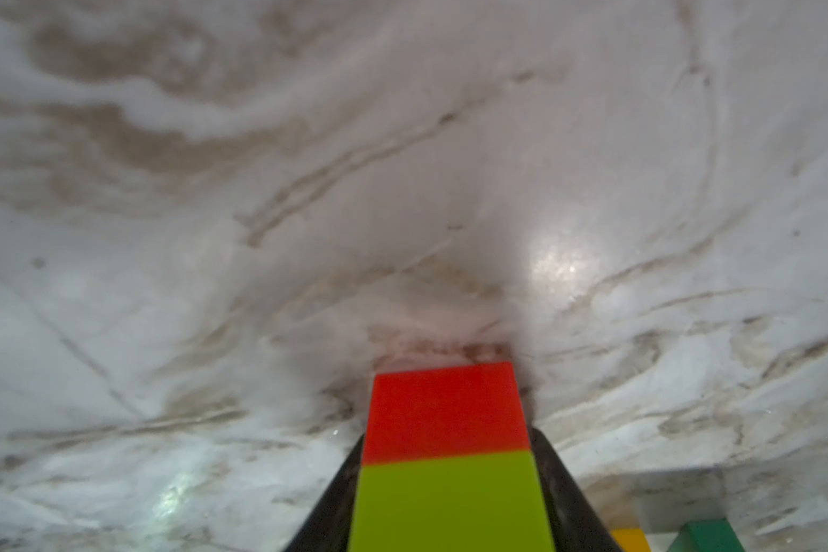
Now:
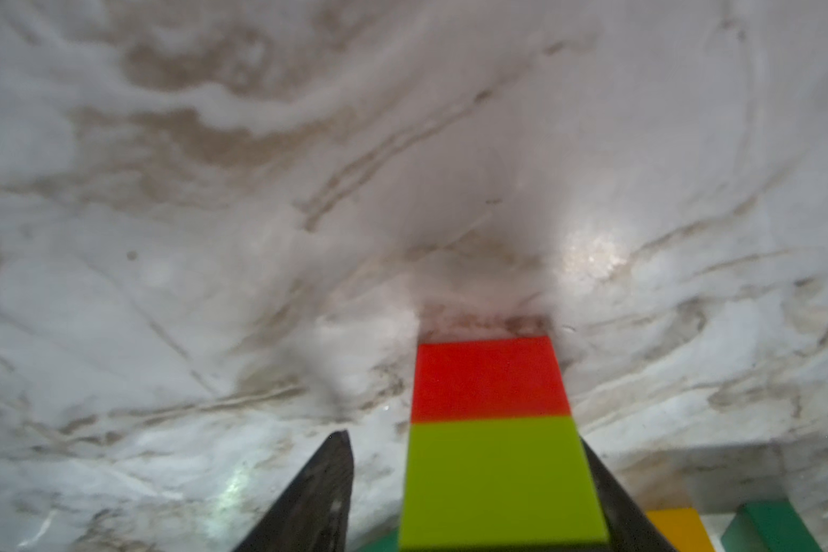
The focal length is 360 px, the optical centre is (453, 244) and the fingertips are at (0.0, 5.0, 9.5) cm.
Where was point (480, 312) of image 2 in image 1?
[438, 338]
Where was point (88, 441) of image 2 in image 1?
out of view
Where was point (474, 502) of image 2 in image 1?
[422, 546]
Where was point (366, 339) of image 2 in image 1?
[314, 362]
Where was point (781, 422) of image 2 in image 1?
[724, 448]
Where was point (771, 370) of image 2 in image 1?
[717, 401]
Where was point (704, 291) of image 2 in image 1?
[660, 325]
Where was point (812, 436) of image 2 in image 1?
[750, 461]
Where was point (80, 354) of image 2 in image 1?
out of view
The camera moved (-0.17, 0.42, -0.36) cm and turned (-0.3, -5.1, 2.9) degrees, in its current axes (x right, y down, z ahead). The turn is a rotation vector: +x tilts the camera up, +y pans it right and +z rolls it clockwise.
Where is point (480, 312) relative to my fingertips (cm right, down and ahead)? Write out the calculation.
Same point in image 1: (438, 338)
Lens distortion: small
Corrected for the turn = (438, 338) rotated by (0.3, 5.1, -2.9) degrees = (475, 336)
Disparity in y = 336 − 312 = 24 px
Pixels from centre = 336 − 244 = 92 px
Depth = (focal length × move down − pixels from centre × move ahead) ÷ disparity = (360 × 0.42 − 92 × (-0.36)) ÷ 24 = (151.2 − (-33.12)) ÷ 24 = 184.32 ÷ 24 = 7.7 cm
Right of the camera = (x − centre x) × depth ÷ focal length = (480 − 453) × 7.7 ÷ 360 = 0.6 cm
Down from the camera = (y − centre y) × depth ÷ focal length = (312 − 244) × 7.7 ÷ 360 = 1.5 cm
Offset = (right, down, depth) − fingertips = (0.6, 1.5, 7.7) − (0.0, 5.0, 9.5) = (0.6, -3.5, -1.8) cm
Between the fingers? no
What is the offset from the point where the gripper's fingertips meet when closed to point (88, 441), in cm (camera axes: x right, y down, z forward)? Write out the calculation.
Same point in image 1: out of view, so can't triangulate
Estimated depth ≈ 10.9 cm
Right of the camera ≈ -11.1 cm
Down from the camera ≈ 5.6 cm
Offset = (right, down, depth) − fingertips = (-11.1, 5.6, 10.9) − (0.0, 5.0, 9.5) = (-11.1, 0.6, 1.4) cm
Between the fingers? no
